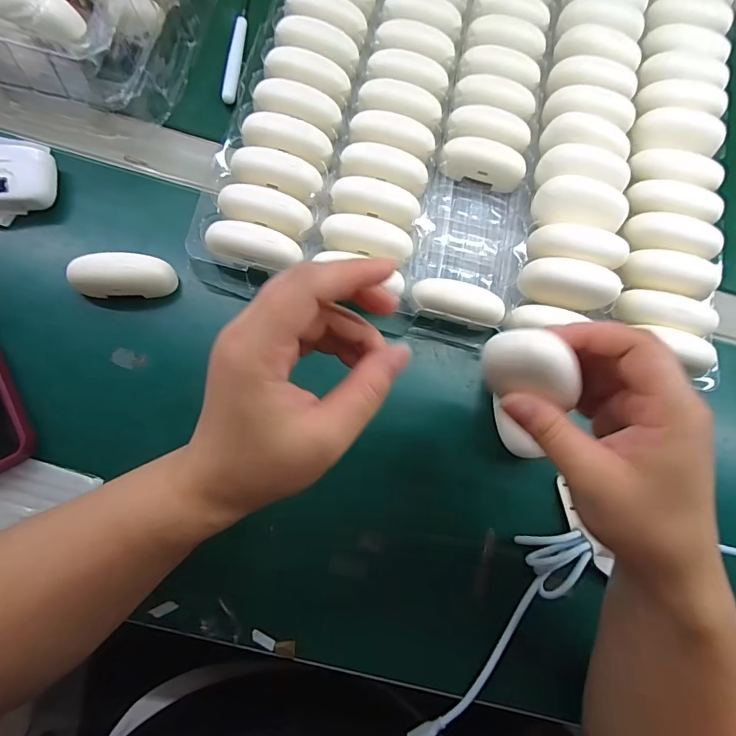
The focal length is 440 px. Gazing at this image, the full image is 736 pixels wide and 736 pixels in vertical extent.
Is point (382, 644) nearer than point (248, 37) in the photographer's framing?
Yes

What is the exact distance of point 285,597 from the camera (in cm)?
28.1

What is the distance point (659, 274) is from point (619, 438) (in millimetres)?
182

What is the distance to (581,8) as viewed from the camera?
383 mm

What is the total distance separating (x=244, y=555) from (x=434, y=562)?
131mm

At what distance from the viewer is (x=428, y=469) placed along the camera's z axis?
320 mm

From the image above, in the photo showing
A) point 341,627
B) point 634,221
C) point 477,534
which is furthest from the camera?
point 634,221

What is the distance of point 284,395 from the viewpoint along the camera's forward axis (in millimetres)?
180

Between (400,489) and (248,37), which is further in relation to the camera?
(248,37)

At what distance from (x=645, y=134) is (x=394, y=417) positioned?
0.307 m

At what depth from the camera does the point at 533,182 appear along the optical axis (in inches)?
14.16

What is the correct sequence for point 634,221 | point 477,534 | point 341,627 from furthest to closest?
point 634,221 > point 477,534 > point 341,627

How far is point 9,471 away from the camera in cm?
26.6

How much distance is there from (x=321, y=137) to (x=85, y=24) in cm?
16.0

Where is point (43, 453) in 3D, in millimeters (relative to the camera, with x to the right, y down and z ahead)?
(-213, 56, 274)

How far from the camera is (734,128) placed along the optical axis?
0.533 m

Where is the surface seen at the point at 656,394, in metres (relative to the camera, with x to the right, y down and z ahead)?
(0.128, 0.012, 0.203)

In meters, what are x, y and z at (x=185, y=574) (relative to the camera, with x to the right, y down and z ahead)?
(-0.119, 0.136, 0.277)

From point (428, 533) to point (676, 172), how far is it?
33.6 cm

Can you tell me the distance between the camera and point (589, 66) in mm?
368

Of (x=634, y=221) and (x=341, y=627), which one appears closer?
(x=341, y=627)

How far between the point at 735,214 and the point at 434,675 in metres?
0.599

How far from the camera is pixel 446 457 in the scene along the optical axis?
0.322 metres
